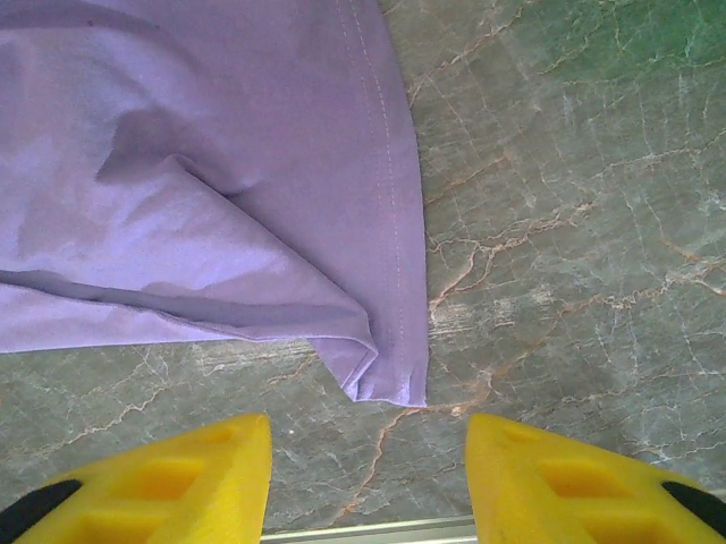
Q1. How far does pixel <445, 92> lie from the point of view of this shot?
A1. 19.6 cm

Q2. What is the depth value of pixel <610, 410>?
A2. 23.8 cm

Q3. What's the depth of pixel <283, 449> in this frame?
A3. 26.4 cm

